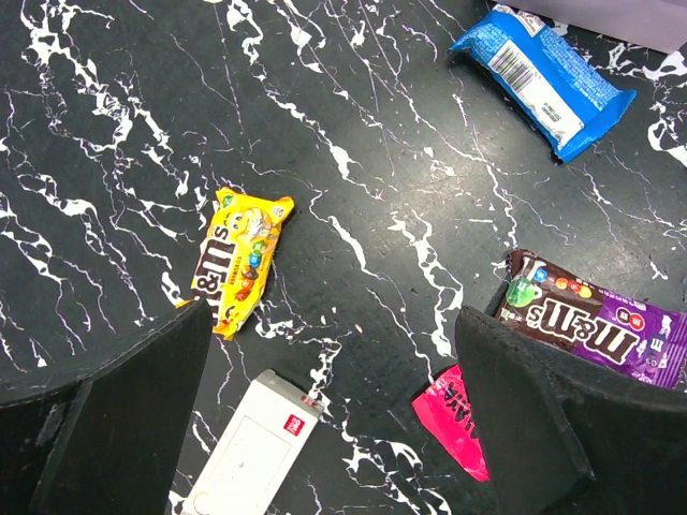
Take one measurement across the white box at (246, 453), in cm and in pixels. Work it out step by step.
Physical size ≈ 5.5 cm
Opposite edges: (220, 438), (286, 476)
Size in pixels = √((286 - 220)² + (476 - 438)²) = 76 px
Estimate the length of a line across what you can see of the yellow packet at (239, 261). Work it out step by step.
Physical size ≈ 5.5 cm
Opposite edges: (201, 247), (269, 272)
Size in pixels = √((269 - 201)² + (272 - 247)²) = 72 px
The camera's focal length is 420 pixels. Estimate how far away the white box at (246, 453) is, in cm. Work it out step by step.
Depth = focal length × physical size / size in pixels = 420 × 5.5 / 76 = 30.4 cm
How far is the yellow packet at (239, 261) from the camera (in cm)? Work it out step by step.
Depth = focal length × physical size / size in pixels = 420 × 5.5 / 72 = 32.1 cm
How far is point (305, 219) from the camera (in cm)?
33.8
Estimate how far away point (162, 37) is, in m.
0.364
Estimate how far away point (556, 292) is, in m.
0.286
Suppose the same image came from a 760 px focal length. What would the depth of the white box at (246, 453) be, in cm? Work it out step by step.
Depth = focal length × physical size / size in pixels = 760 × 5.5 / 76 = 55.0 cm
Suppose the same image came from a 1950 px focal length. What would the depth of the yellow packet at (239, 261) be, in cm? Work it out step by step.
Depth = focal length × physical size / size in pixels = 1950 × 5.5 / 72 = 149.0 cm
